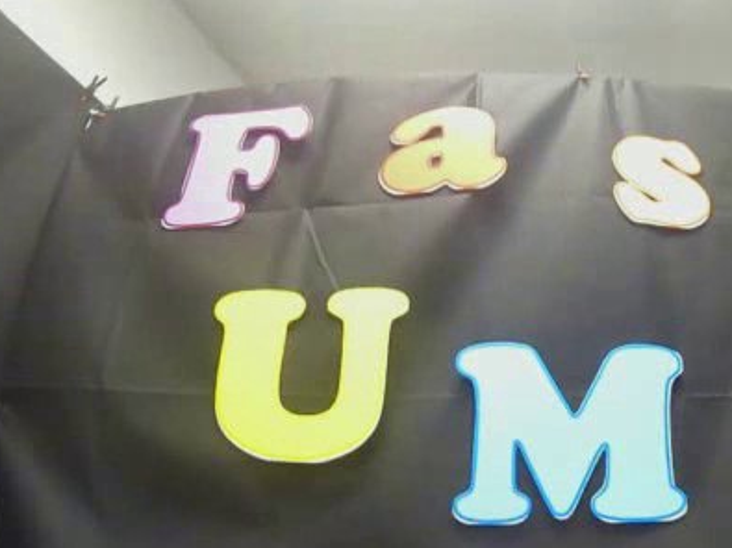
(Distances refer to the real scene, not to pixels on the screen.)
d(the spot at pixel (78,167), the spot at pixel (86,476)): 0.971 m
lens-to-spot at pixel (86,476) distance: 1.020 m
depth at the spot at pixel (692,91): 1.113 m
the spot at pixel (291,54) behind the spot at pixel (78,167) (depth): 1.448 m
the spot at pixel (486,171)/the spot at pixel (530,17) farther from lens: The spot at pixel (530,17)
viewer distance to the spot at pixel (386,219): 1.103 m
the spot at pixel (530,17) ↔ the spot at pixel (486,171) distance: 1.725 m
